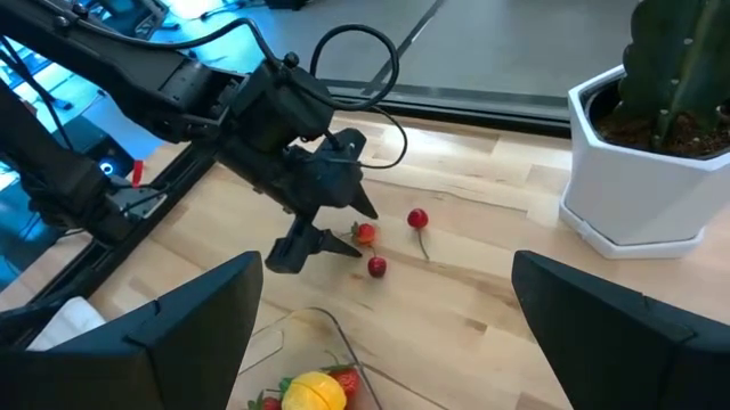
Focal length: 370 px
Check whether the red fruit @ (x=416, y=216) lies right of the TCP.
A: No
B: Yes
B
What is the remaining forward travel for the fingers to reach the red fruit @ (x=416, y=216)?
A: 57cm
B: 31cm
C: 17cm
D: 103cm
B
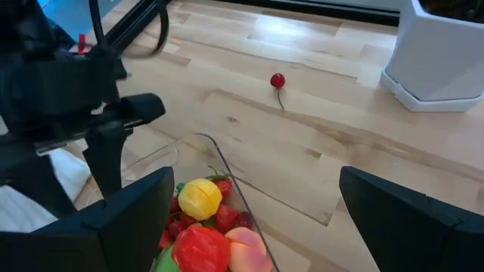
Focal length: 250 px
Check whether the round red toy fruit @ (x=200, y=254) lies right of the TCP.
A: Yes
B: No
B
What is the remaining forward travel for the fingers to reach the round red toy fruit @ (x=200, y=254)?
A: 9cm
B: 20cm
A
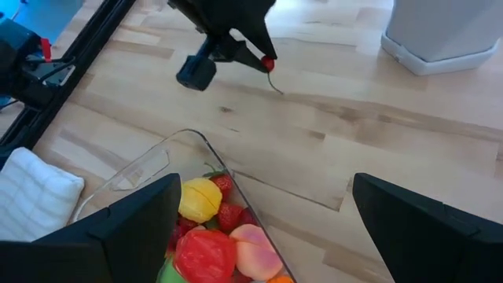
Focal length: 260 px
Check whether the red fruit @ (x=229, y=211) lies right of the TCP.
A: Yes
B: No
B
What is the remaining forward travel for the fingers to reach the red fruit @ (x=229, y=211)?
A: 16cm
B: 31cm
C: 8cm
A
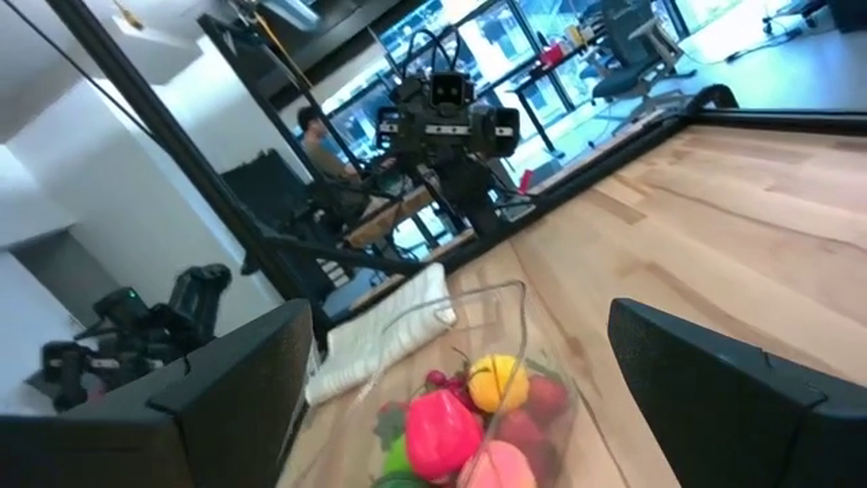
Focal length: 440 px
Check whether the produce @ (x=492, y=370) lies right of the TCP.
A: No
B: Yes
B
What is the remaining forward travel for the fingers to reach the glossy red toy fruit @ (x=443, y=429)?
A: 15cm
B: 32cm
C: 67cm
A
